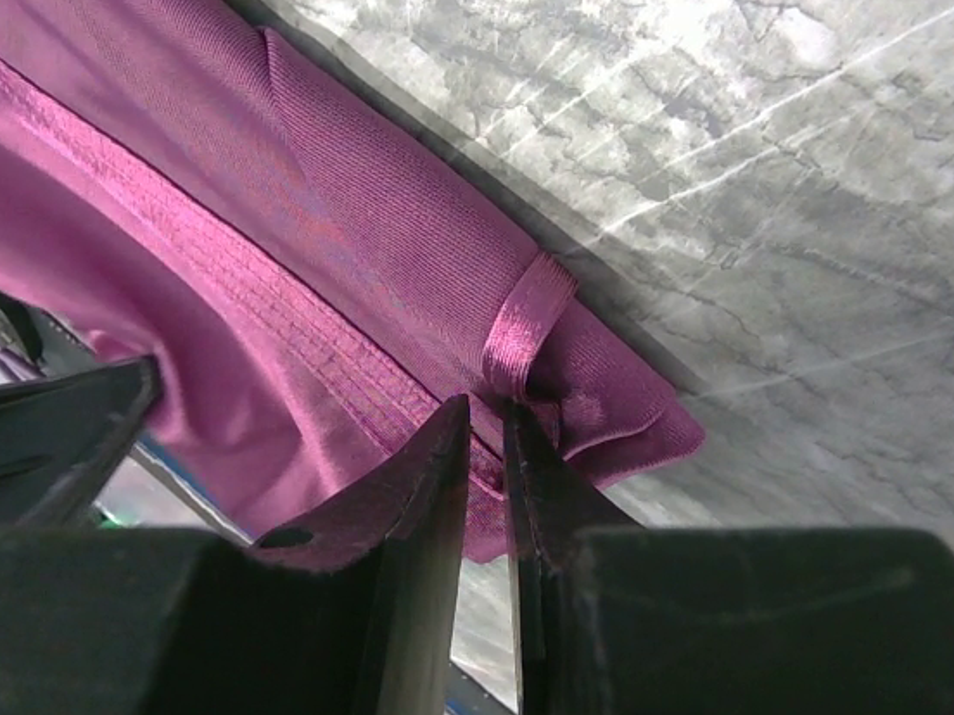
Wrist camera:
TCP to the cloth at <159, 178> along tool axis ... 0.047 m
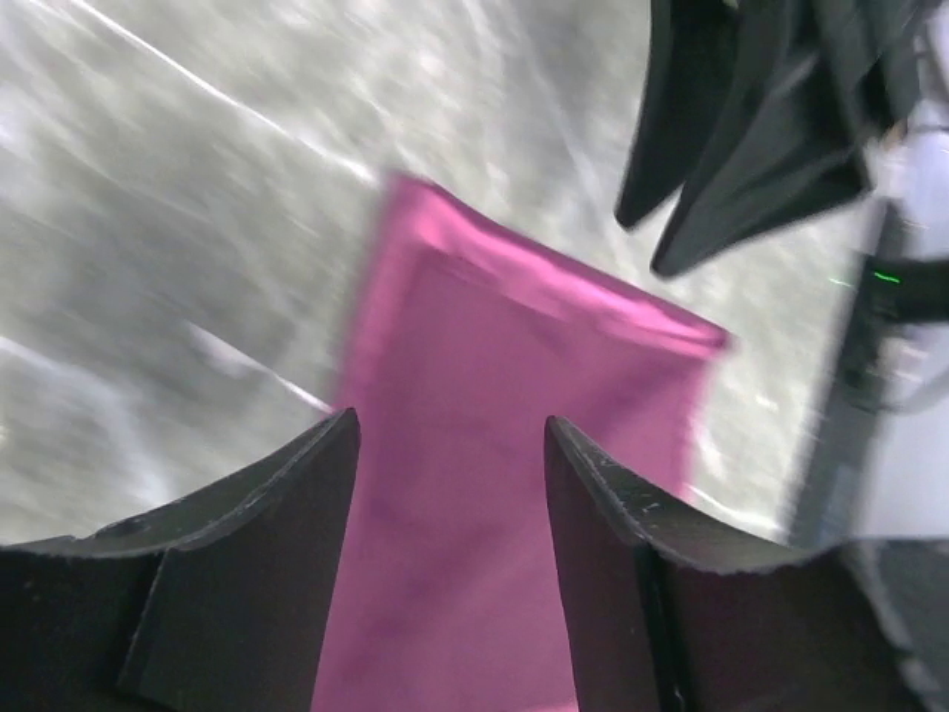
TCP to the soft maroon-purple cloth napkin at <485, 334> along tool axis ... 0.106 m
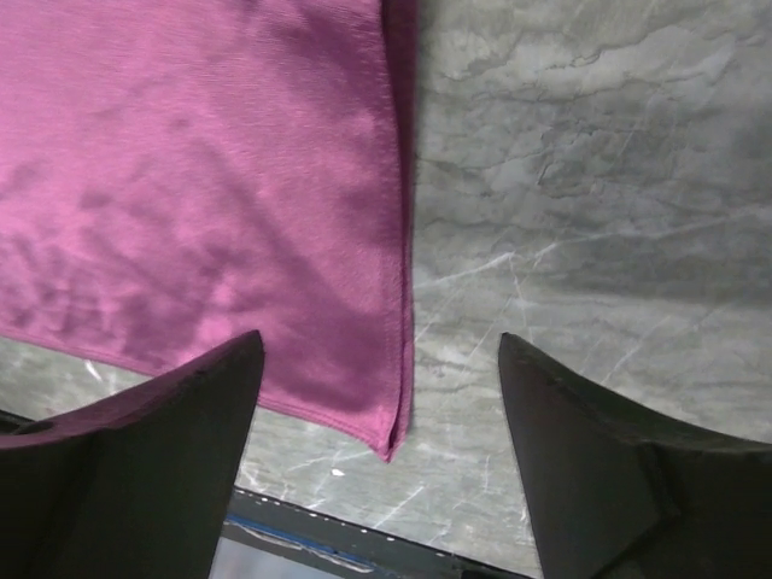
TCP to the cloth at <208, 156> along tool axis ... 0.064 m
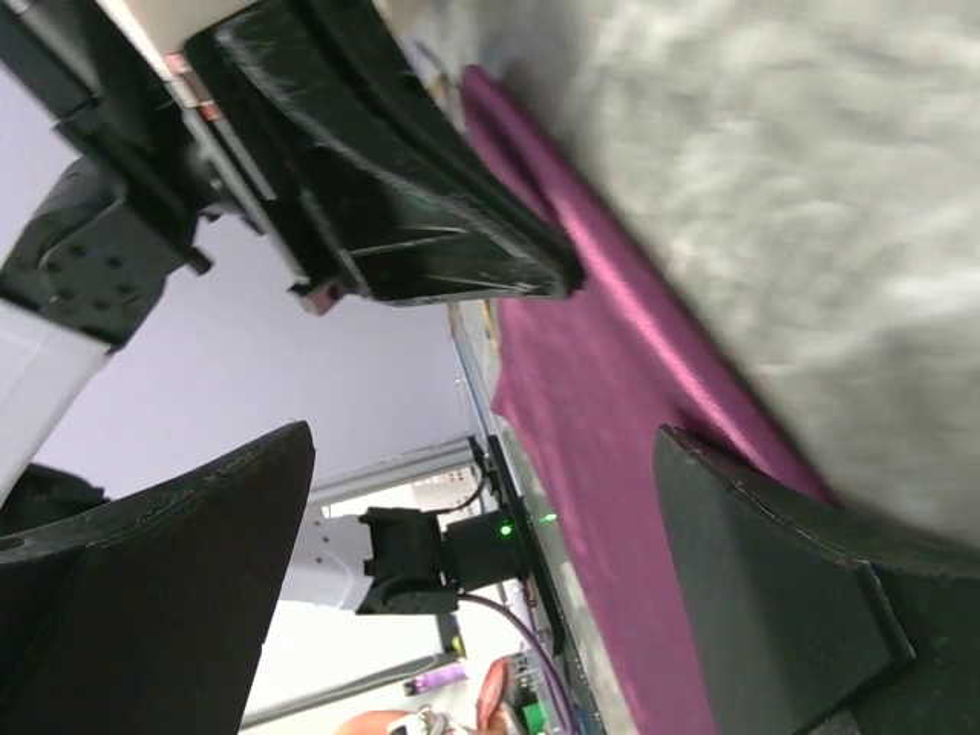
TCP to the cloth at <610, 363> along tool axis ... 0.051 m
